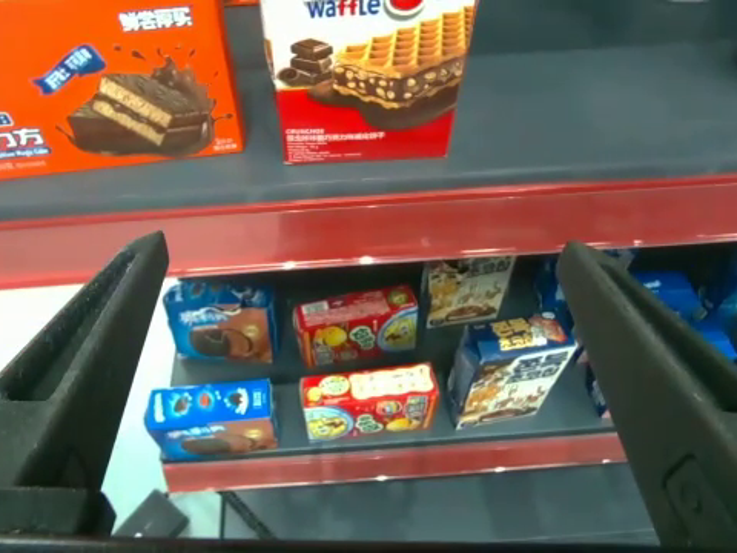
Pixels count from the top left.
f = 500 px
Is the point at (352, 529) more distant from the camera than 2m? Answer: no
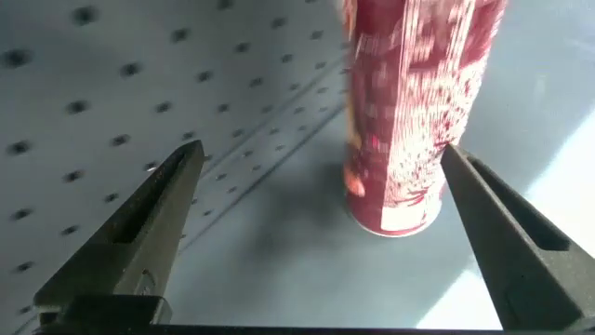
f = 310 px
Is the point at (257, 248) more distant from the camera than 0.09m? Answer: yes
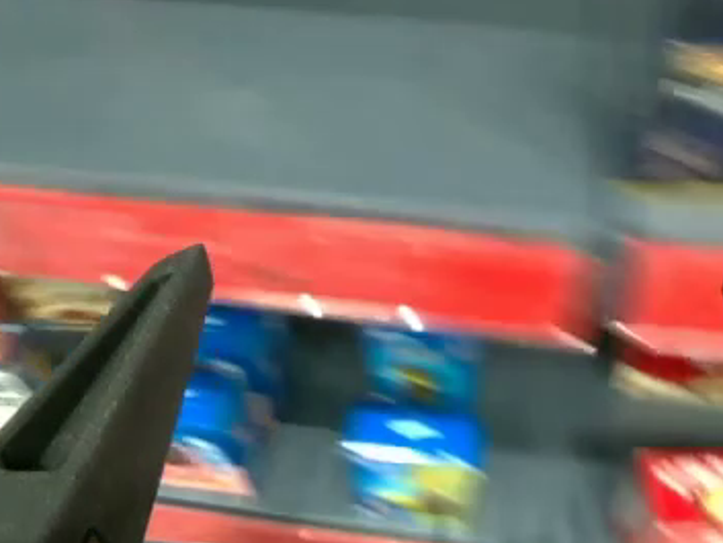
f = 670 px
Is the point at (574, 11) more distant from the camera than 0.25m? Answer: yes
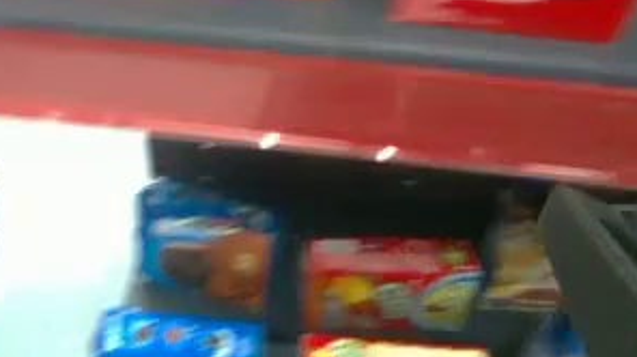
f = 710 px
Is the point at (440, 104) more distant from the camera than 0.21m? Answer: yes
